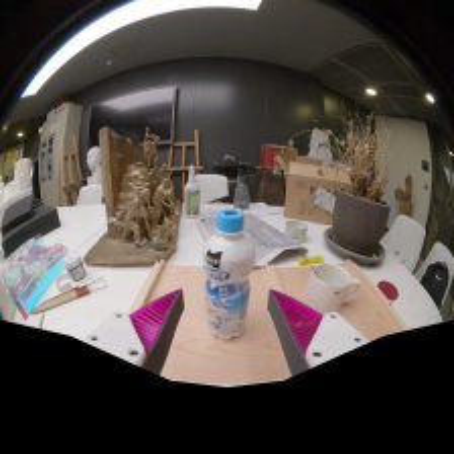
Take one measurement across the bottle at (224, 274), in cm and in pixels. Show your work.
True size ≈ 4.7 cm
Opposite edges: (207, 274), (248, 274)
Size in pixels = 248 - 207 = 41 px
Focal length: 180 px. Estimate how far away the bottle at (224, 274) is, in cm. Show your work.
Depth = focal length * true size / size in pixels = 180 * 4.7 / 41 = 20.6 cm
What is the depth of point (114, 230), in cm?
47.7
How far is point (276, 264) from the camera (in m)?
0.466
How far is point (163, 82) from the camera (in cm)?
177.6
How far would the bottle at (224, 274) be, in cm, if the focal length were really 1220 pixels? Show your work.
Depth = focal length * true size / size in pixels = 1220 * 4.7 / 41 = 139.9 cm
